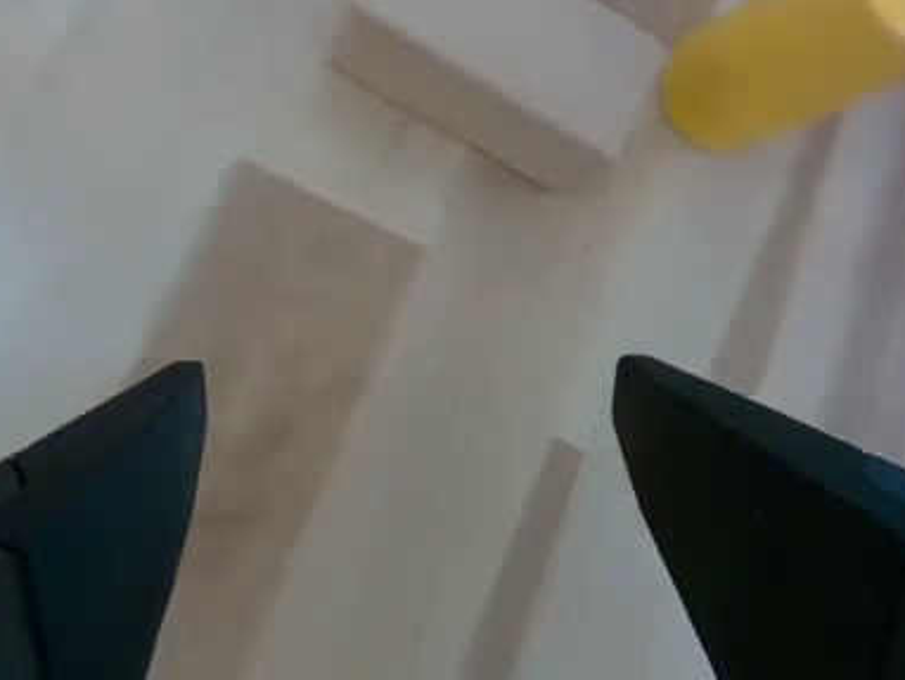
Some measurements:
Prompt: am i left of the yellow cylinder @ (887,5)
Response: Yep

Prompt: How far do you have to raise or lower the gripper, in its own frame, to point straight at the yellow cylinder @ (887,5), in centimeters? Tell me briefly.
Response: The gripper should go 5.2 cm up.

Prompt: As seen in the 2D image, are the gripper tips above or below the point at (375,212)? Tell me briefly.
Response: In the 2D image, the gripper tips are below the point at (375,212).

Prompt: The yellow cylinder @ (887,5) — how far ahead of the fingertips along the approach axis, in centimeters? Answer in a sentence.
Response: The approach depth from the fingertips to the yellow cylinder @ (887,5) is about 4.2 cm.

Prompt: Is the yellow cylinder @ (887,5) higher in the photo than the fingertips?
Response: Yep.

